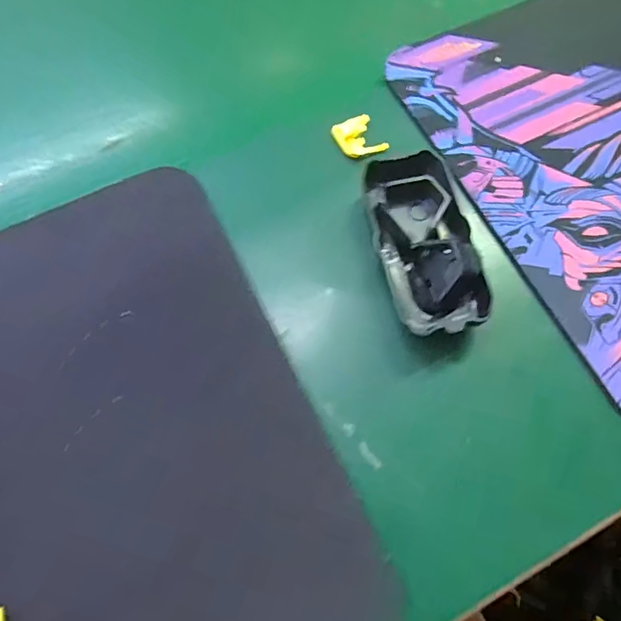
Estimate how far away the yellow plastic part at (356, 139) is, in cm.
32.8
